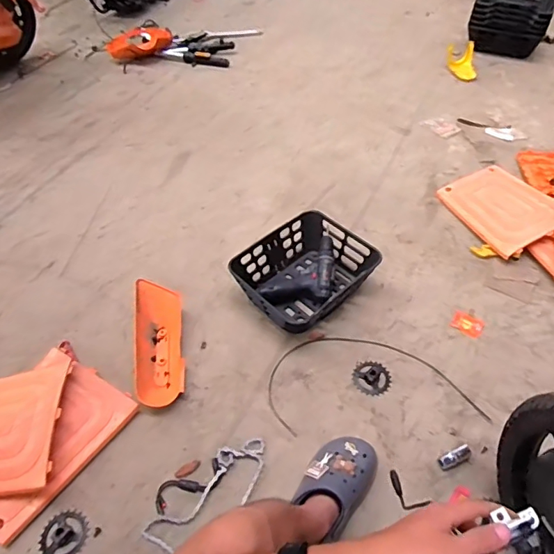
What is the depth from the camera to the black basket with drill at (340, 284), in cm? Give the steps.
Edges: (256, 307), (347, 229)
True span across the line of sight: about 30.9 cm
Span in pixels = sqrt((347 - 256)^2 + (307 - 229)^2) = 120 px
Focal length: about 470 px
Distance from the camera = focal length * true span / span in pixels = 470 * 30.9 / 120 = 121.0 cm
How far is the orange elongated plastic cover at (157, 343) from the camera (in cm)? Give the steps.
Edges: (159, 284), (158, 408)
True span across the line of sight: about 29.5 cm
Span in pixels = sqrt((159 - 158)^2 + (408 - 284)^2) = 124 px
Distance from the camera = focal length * true span / span in pixels = 470 * 29.5 / 124 = 111.8 cm
